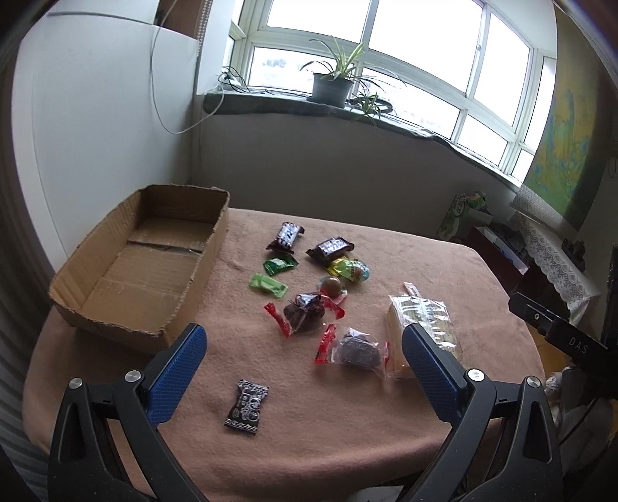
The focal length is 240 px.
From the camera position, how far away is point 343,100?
712mm

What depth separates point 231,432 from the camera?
0.516 ft

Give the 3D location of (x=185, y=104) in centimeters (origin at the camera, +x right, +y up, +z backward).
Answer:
(-36.4, 46.7, -55.0)

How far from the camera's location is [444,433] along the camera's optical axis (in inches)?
6.75

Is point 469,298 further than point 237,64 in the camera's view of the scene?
No

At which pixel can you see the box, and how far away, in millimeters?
(135, 266), 266 millimeters

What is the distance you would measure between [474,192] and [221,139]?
3.538 feet

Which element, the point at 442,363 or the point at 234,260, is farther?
the point at 234,260

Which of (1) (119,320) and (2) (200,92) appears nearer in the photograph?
(1) (119,320)

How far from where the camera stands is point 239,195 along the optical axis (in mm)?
849

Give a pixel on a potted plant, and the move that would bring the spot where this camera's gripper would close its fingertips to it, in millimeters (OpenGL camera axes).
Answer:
(331,87), offset (94, 616, -531)

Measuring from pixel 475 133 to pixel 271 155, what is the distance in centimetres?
172.6

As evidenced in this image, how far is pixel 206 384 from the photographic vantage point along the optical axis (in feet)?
0.610

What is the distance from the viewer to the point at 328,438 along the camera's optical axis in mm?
168

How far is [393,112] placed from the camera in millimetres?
1297

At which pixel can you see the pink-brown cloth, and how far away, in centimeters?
(347,443), 16.5 centimeters

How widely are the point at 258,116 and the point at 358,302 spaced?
661mm

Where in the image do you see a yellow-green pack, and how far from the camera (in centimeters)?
[349, 269], 33.2 centimeters

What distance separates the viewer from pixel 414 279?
36.9cm

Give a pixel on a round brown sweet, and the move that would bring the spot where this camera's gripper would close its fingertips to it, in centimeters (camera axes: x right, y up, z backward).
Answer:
(330,287), offset (3.4, -0.4, -17.5)

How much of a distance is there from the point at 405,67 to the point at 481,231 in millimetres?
1145

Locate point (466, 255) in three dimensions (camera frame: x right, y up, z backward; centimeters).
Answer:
(39.1, 0.5, -47.7)
